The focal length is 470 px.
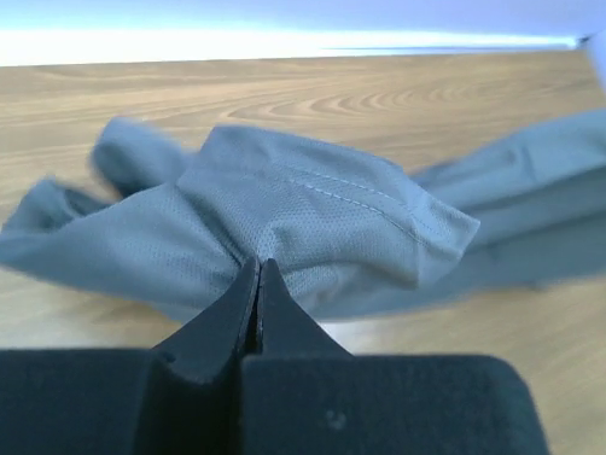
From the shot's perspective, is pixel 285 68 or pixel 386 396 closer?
pixel 386 396

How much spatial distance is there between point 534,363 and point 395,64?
368 mm

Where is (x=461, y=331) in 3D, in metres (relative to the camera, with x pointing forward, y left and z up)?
(0.485, -0.159, -0.104)

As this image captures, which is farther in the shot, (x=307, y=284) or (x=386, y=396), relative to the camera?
(x=307, y=284)

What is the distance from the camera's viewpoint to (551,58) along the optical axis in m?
0.691

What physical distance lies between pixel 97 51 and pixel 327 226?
373mm

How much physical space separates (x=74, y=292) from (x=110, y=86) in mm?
193

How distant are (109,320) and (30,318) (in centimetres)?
5.6

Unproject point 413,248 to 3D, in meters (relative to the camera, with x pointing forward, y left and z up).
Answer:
(0.180, -0.041, -0.008)

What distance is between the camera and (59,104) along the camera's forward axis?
401 mm

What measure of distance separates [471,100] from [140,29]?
401mm

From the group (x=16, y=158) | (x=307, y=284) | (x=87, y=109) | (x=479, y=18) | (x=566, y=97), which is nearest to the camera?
(x=307, y=284)

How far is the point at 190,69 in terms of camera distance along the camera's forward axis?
1.514ft

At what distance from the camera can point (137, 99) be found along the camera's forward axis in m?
0.430

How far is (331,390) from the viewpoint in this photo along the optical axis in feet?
0.105

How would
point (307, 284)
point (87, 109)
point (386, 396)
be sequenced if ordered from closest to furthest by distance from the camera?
point (386, 396) < point (307, 284) < point (87, 109)

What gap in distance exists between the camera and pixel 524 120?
2.049ft

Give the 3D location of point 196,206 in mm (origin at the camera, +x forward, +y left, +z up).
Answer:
(172, 39, 8)

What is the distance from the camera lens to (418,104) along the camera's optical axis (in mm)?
562

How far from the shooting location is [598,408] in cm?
51.8

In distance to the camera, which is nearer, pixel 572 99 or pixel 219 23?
pixel 219 23

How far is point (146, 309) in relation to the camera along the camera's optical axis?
377 millimetres

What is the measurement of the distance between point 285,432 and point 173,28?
0.498m
